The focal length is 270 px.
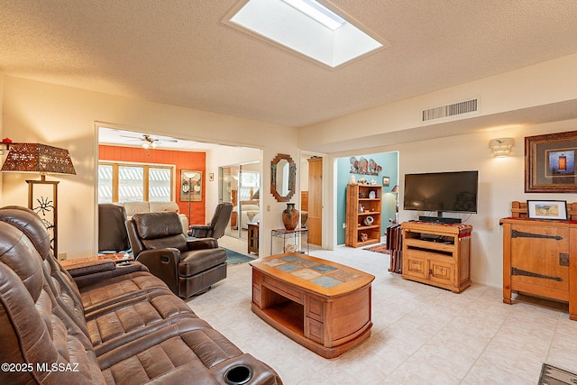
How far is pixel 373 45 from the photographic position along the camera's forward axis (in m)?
2.32

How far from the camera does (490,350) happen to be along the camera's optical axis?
2.16 meters

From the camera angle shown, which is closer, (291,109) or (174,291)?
(174,291)

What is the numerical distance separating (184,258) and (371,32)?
3.03m

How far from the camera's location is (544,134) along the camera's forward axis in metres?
3.21

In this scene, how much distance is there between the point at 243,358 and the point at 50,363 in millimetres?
712

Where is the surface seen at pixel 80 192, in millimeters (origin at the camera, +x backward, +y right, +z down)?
(-3285, -2559, 0)

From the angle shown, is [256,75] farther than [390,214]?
No

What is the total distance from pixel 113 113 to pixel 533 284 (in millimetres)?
5397

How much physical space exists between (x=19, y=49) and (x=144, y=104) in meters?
1.42

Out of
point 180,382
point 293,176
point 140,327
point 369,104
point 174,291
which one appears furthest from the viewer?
point 293,176

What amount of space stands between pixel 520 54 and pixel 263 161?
143 inches

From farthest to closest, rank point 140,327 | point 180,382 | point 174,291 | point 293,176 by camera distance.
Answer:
1. point 293,176
2. point 174,291
3. point 140,327
4. point 180,382

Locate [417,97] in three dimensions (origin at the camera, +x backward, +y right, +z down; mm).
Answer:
(-3449, 1673, -1224)

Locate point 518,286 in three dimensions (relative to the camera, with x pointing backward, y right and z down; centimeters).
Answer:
(-301, 260, 106)

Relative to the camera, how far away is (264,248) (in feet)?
16.0

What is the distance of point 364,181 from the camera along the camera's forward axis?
644 cm

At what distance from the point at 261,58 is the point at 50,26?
1.62 m

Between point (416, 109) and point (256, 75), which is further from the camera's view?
point (416, 109)

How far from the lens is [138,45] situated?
229cm

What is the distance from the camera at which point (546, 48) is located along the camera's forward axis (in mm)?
2293

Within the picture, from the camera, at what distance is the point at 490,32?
2059 mm

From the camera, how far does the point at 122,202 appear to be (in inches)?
287
